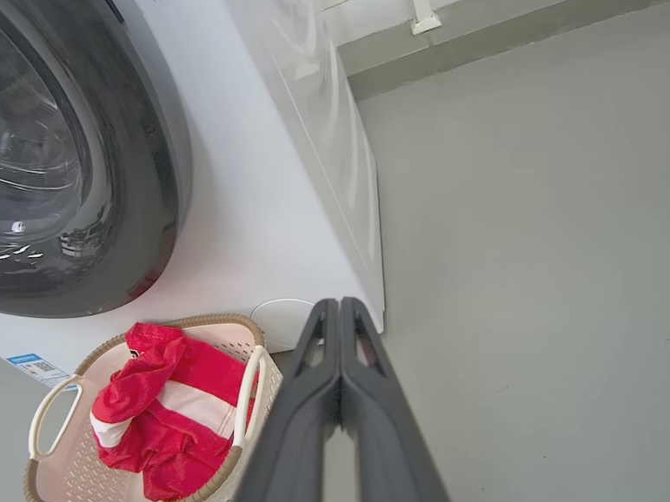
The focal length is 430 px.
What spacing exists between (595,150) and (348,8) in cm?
86.5

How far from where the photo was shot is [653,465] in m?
0.403

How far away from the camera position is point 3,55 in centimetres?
35.6

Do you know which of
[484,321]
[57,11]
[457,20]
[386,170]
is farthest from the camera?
[457,20]

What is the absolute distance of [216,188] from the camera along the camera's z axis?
1.428 feet

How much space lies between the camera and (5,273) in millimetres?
480

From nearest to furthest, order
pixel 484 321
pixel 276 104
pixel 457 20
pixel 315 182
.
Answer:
pixel 276 104, pixel 315 182, pixel 484 321, pixel 457 20

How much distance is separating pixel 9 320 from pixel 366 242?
537 millimetres

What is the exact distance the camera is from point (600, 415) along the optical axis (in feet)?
1.486

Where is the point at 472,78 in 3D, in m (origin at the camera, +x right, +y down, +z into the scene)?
(0.345, -0.433, 1.106)

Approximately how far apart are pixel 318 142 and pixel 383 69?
795 millimetres

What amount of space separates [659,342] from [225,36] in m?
0.557

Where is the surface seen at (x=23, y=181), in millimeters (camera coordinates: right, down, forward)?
(-343, -76, 461)

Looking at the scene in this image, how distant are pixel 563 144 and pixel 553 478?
60.6cm

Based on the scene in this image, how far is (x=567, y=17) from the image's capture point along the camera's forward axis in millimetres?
1076

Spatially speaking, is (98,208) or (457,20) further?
(457,20)

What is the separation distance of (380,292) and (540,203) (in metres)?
0.315

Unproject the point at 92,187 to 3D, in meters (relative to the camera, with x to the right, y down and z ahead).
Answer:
(-0.230, -0.060, 0.400)

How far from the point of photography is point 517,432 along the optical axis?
18.46 inches

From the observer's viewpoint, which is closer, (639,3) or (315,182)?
(315,182)

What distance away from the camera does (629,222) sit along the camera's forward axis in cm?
62.4

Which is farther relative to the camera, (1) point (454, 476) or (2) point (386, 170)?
(2) point (386, 170)

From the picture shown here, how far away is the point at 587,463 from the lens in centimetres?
42.4
